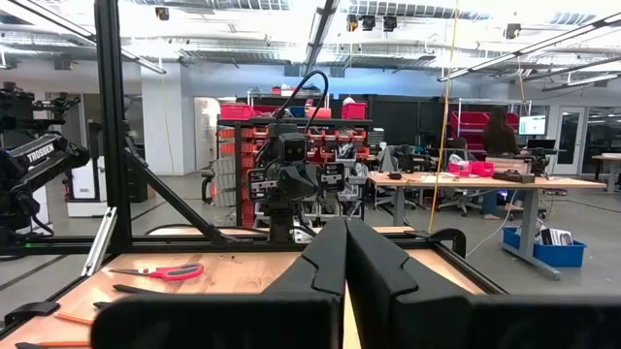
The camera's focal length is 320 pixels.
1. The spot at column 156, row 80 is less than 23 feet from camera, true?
yes
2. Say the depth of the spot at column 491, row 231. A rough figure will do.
The spot at column 491, row 231 appears at a camera distance of 11 feet.
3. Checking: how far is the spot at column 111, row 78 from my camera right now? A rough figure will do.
The depth at the spot at column 111, row 78 is 2 feet.
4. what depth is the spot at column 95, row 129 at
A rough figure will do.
The spot at column 95, row 129 lies at roughly 12 feet from the camera.
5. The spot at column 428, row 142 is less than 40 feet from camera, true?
yes
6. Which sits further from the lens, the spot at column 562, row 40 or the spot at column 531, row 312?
Of the spot at column 531, row 312 and the spot at column 562, row 40, the more remote from the camera is the spot at column 562, row 40.
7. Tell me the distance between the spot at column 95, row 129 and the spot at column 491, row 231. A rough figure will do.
The segment joining the spot at column 95, row 129 and the spot at column 491, row 231 has a length of 15 feet.
